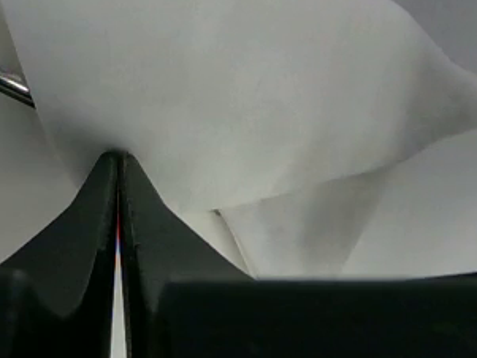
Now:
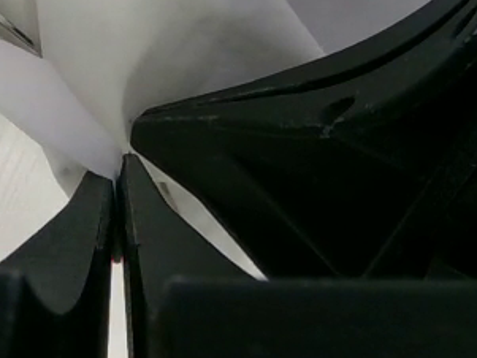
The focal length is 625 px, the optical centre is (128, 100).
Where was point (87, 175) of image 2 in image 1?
on the gripper
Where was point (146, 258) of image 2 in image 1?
on the gripper
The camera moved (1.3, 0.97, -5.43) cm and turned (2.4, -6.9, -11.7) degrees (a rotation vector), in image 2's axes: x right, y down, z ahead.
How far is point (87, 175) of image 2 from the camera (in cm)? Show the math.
Match in image 1: it moves with the camera, so can't triangulate
Estimated depth: about 13.6 cm
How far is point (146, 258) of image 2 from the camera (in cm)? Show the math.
Match in image 1: it moves with the camera, so can't triangulate
Estimated depth: about 8.8 cm
